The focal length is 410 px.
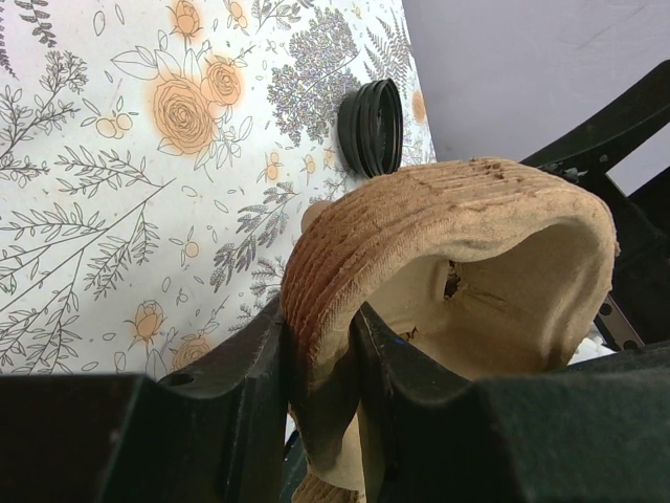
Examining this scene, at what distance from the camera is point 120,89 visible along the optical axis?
8.01 inches

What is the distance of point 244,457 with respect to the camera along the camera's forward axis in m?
0.063

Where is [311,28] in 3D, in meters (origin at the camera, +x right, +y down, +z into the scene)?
(-0.013, -0.185, 0.334)

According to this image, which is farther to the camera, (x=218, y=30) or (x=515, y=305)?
(x=218, y=30)

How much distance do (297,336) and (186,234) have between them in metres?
0.153

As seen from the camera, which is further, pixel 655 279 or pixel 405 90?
pixel 405 90

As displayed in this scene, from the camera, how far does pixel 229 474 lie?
62 mm

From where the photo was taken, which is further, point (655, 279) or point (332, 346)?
point (655, 279)

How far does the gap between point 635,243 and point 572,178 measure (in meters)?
0.041

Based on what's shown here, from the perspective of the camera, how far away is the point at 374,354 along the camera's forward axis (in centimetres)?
9.1

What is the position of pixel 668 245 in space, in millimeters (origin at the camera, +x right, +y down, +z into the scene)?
(156, -4, 185)

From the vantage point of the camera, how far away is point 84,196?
189mm

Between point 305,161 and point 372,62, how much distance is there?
16.6 cm

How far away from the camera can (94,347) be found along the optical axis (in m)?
0.194

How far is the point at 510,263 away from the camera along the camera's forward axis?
147 mm

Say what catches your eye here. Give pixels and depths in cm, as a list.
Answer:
- black lid (371,129): 34.6 cm

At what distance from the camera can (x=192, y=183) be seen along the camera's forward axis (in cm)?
23.9

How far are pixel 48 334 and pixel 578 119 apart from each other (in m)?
0.590
